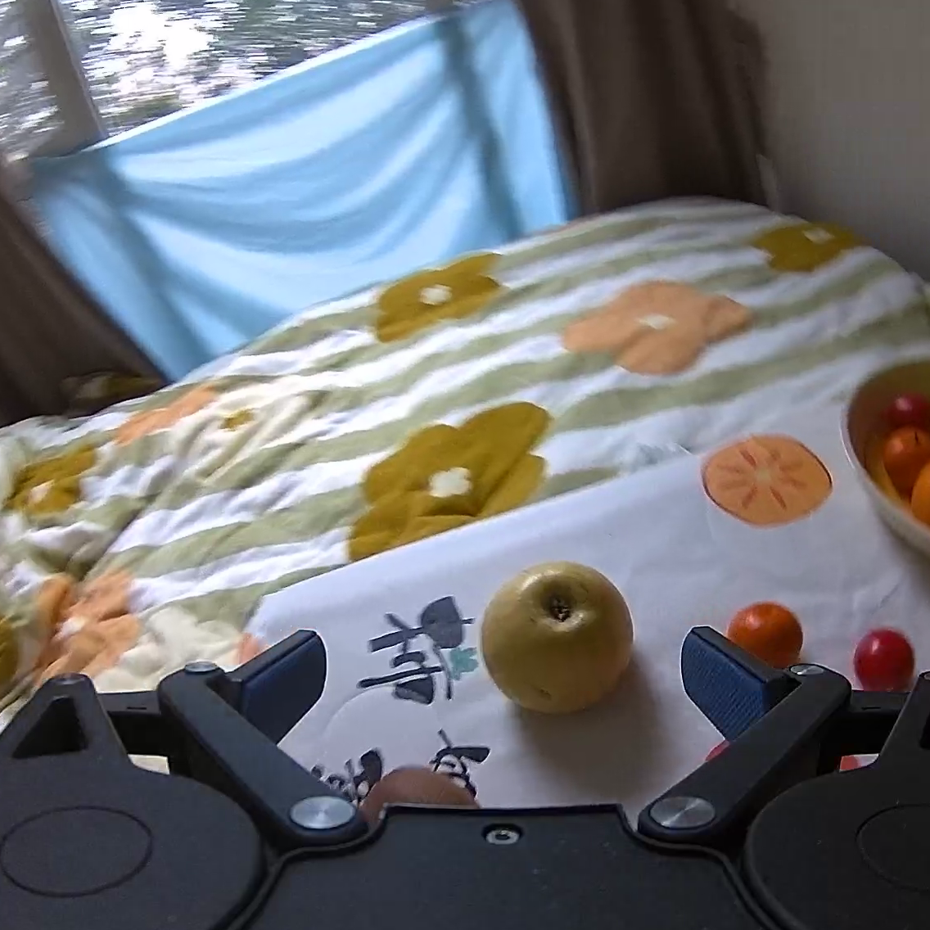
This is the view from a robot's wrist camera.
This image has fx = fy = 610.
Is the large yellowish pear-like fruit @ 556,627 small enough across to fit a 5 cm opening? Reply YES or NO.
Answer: NO
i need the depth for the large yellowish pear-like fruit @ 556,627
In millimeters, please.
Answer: 261 mm
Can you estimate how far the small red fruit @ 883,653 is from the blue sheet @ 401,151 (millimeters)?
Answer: 1519 mm
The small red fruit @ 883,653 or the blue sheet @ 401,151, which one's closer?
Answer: the small red fruit
